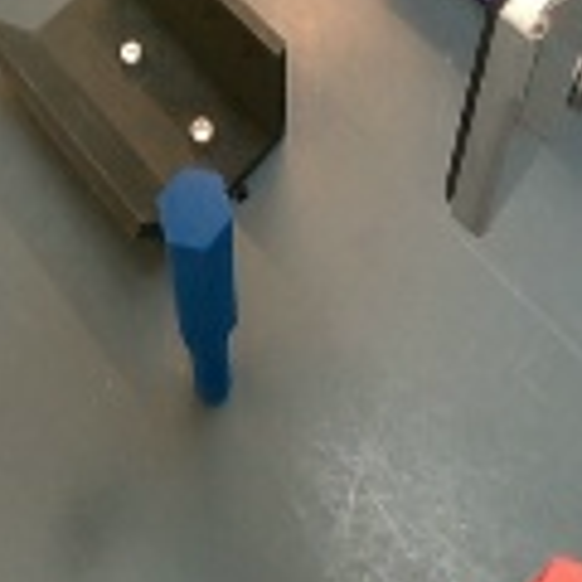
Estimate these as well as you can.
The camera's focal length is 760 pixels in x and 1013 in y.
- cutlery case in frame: no
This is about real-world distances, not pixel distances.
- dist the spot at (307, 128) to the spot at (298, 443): 4.5 inches
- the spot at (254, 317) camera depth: 12.7 inches
